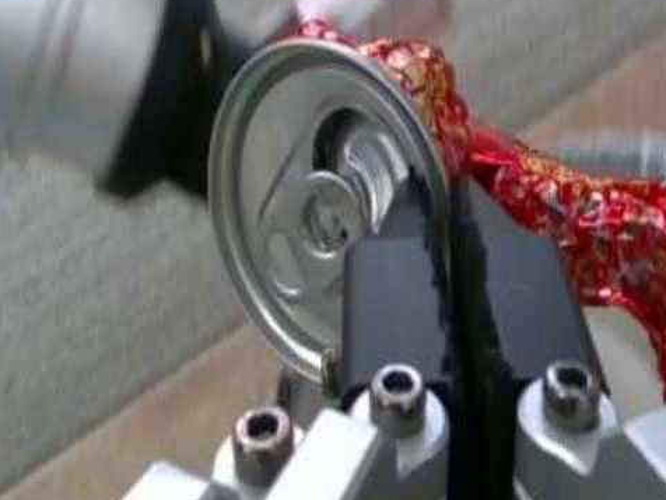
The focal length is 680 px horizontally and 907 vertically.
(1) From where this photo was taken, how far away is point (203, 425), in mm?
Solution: 663 millimetres
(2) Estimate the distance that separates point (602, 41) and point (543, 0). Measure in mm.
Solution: 111 millimetres
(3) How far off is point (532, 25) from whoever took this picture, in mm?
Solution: 877 millimetres
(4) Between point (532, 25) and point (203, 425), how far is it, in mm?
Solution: 563 millimetres
